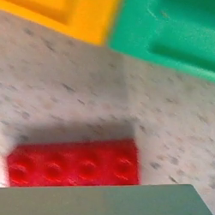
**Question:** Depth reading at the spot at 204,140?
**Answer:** 6.9 inches

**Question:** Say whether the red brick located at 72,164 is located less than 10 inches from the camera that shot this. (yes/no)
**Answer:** yes

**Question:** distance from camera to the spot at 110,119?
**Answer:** 6.8 inches

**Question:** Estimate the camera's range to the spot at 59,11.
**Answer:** 5.0 inches

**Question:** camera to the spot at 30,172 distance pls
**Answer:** 6.0 inches

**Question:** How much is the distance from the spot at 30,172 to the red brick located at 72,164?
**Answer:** 0.8 inches

